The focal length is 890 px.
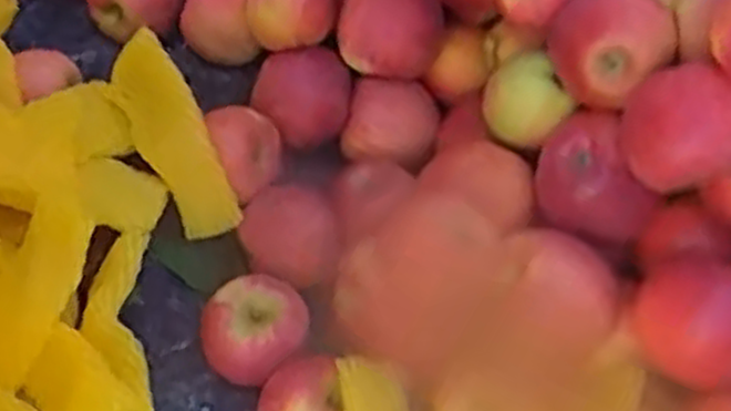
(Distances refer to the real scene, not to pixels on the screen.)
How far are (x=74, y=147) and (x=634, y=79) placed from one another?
0.385m

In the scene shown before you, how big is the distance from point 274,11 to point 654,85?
0.293 m

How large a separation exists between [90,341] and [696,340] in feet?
1.215

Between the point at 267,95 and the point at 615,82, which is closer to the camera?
the point at 615,82

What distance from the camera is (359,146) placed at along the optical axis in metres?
0.698

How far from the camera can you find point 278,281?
62.1 centimetres

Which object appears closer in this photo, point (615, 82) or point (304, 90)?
point (615, 82)

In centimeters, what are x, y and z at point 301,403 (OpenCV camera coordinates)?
(-4.0, 12.3, 54.9)

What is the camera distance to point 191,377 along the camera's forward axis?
2.037ft

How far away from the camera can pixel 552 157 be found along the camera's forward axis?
1.915 ft

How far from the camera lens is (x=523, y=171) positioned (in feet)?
1.987

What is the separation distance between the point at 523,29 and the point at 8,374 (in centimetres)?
42.5

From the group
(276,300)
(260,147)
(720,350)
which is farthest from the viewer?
(260,147)

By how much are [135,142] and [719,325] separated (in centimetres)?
41.0

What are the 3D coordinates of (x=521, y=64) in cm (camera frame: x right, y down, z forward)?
(10.8, -9.8, 62.8)

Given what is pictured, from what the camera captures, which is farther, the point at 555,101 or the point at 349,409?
the point at 555,101

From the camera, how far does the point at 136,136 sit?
0.646 metres

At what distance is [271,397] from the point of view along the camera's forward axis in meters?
0.565

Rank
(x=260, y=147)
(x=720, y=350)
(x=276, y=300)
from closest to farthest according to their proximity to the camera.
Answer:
(x=720, y=350) → (x=276, y=300) → (x=260, y=147)

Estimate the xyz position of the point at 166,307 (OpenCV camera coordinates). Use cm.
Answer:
(-14.7, 7.5, 64.7)

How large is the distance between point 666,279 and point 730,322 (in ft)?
0.139

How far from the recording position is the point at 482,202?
1.867ft

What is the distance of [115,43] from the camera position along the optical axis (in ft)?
2.485
